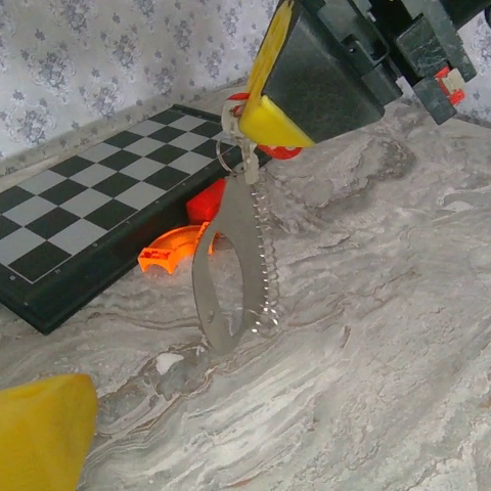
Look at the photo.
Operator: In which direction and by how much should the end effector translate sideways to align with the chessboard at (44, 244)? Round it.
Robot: About 23 centimetres to the left.
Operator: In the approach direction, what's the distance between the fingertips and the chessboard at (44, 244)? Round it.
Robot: 26 centimetres or so.
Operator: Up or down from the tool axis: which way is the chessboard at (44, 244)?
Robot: Go down.
